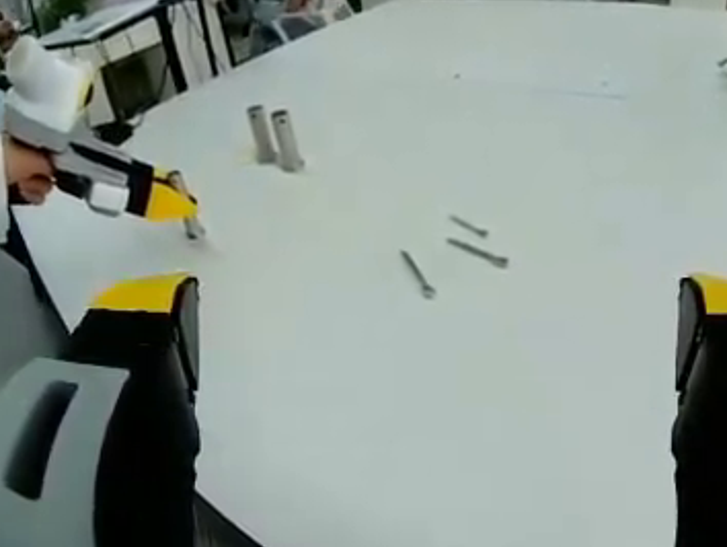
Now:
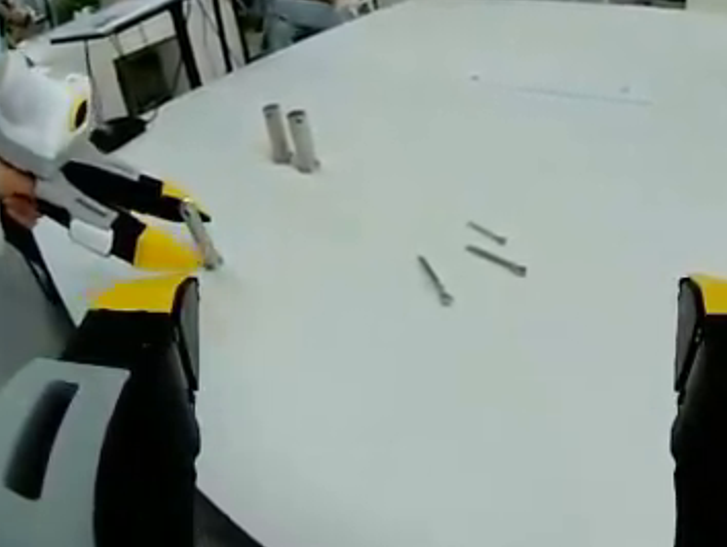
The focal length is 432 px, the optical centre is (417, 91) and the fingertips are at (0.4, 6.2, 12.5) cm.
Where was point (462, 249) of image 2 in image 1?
[443, 242]
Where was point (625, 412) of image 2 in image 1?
[623, 411]
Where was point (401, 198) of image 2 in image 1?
[384, 194]
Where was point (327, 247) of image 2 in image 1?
[312, 244]
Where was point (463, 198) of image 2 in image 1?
[445, 193]
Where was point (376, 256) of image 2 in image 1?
[361, 253]
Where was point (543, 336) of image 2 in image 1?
[528, 328]
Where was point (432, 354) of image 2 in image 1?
[418, 348]
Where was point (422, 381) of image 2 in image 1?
[408, 374]
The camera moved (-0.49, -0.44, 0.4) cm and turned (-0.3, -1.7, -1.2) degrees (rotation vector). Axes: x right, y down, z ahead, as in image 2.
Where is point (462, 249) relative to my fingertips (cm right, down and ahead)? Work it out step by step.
Match in image 1: (443, 242)
Lens distortion: small
Corrected for the turn = (443, 242) rotated by (0.3, 1.7, 1.2) degrees = (453, 240)
Disparity in x = 453 - 462 = -9 px, too small to triangulate
Depth ≈ 31.4 cm
Right of the camera ≈ 3.4 cm
Down from the camera ≈ 12.1 cm
Offset = (right, down, depth) - fingertips = (3.4, 12.1, 31.4) - (0.4, 6.2, 12.5) = (3.0, 5.9, 18.9) cm
Between the fingers? no
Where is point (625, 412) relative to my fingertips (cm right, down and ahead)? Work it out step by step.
Match in image 1: (623, 411)
Lens distortion: too large to triangulate
Depth ≈ 16.5 cm
Right of the camera ≈ 11.2 cm
Down from the camera ≈ 17.4 cm
Offset = (right, down, depth) - fingertips = (11.2, 17.4, 16.5) - (0.4, 6.2, 12.5) = (10.8, 11.2, 4.0) cm
Between the fingers? no
